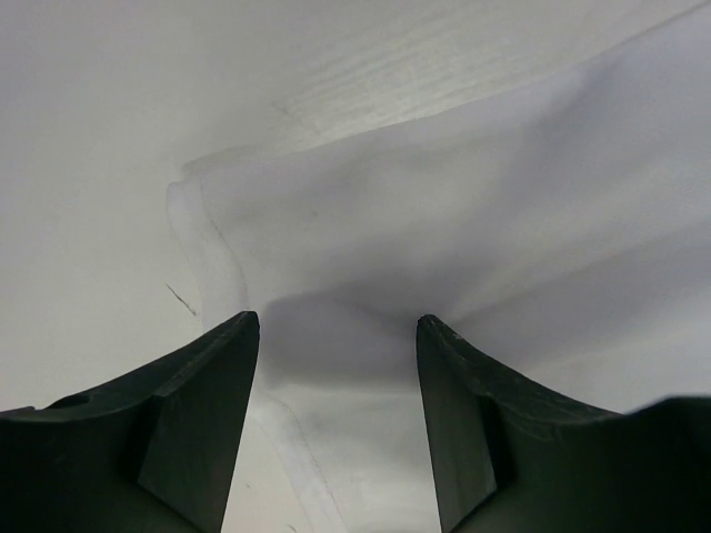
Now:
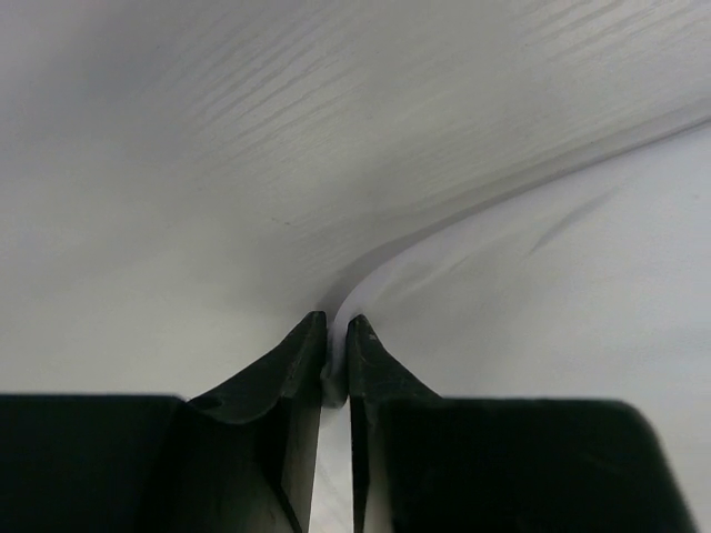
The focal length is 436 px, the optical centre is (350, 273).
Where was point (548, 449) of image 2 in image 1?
on the gripper
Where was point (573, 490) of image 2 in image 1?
on the gripper
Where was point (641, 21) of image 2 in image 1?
out of view
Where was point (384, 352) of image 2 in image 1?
on the gripper
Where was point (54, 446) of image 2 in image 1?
on the gripper
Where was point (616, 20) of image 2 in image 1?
out of view
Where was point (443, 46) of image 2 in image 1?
out of view
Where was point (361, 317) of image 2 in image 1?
on the gripper
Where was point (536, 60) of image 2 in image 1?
out of view
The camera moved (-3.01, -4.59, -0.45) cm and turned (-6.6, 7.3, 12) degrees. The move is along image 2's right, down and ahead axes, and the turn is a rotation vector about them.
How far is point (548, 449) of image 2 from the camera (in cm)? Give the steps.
In image 1: it moves with the camera, so can't triangulate
Depth by eye: about 3.1 cm
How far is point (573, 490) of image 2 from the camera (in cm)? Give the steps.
In image 1: it moves with the camera, so can't triangulate
Depth by eye: about 3.0 cm
